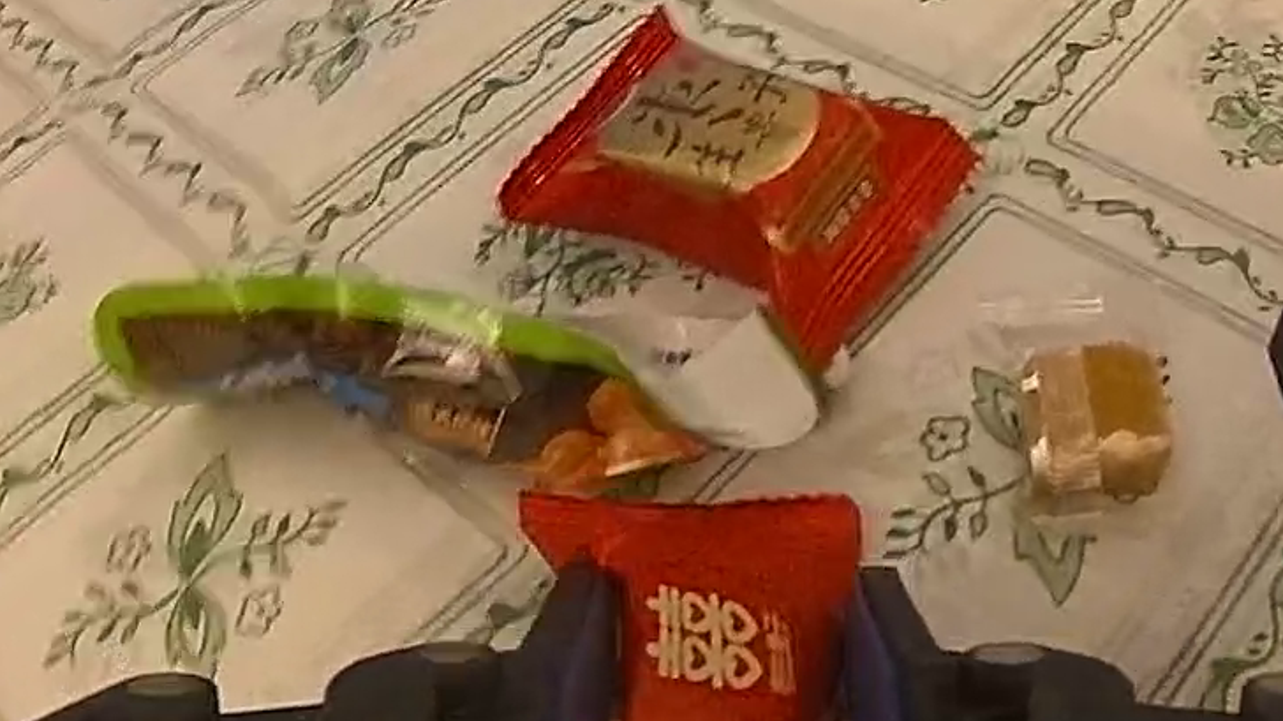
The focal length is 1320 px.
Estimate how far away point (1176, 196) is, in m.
0.227
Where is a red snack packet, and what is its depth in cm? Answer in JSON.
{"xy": [804, 193], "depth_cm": 20.4}
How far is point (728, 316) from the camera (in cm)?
21.5
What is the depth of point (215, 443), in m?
0.212
